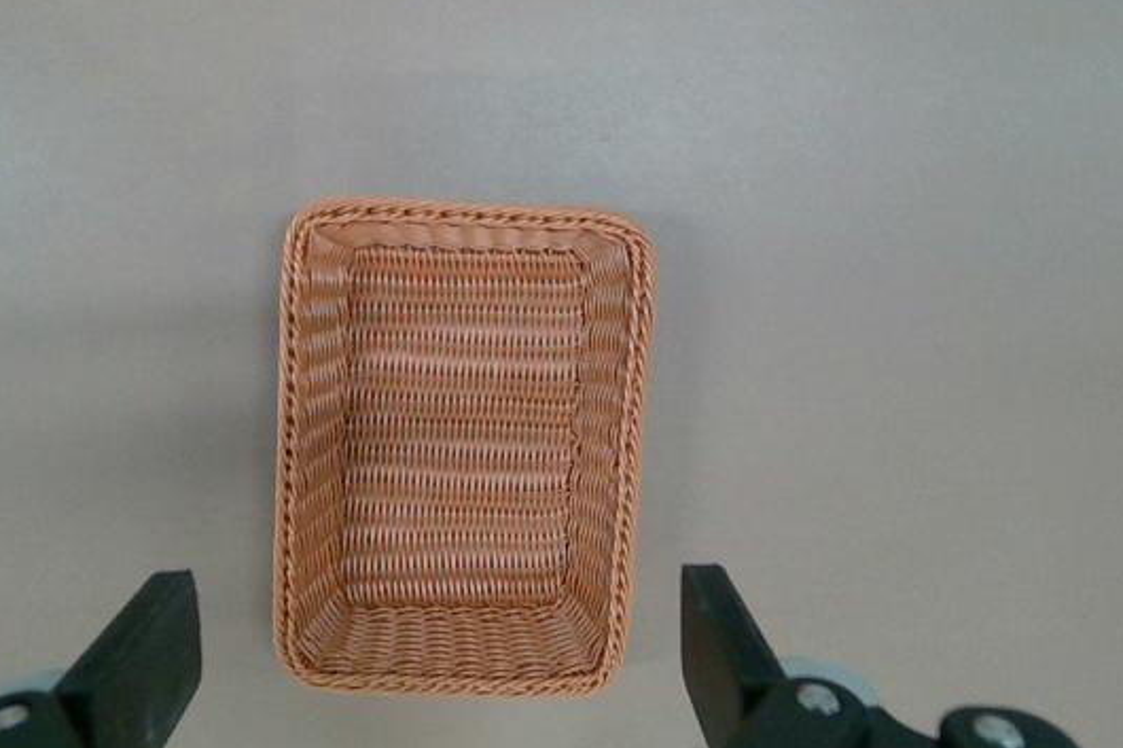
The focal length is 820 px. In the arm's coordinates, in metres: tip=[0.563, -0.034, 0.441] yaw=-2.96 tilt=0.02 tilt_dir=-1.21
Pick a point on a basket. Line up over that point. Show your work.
Basket: at (469, 342)
Where the gripper would land: (476, 312)
Error right in the picture: about -0.006 m
Error up in the picture: about -0.022 m
Picture right, in the arm's axes = (cos(yaw), sin(yaw)) = (cos(-2.96), sin(-2.96)) = (-0.984, -0.181)
Picture up, in the arm's axes = (-sin(yaw), cos(yaw)) = (0.181, -0.984)
Move = error right * picture right + error up * picture up = -0.006 * (-0.984, -0.181) + (-0.022) * (0.181, -0.984) = (0.002, 0.023) m
Target = tip + move = (0.563, -0.034) + (0.002, 0.023) = (0.565, -0.011) m
Distance to move = sqrt(0.002^2 + 0.023^2) = 0.023 m
Lined up before moving (within 0.02 m)? 0.023 >= 0.02, so no
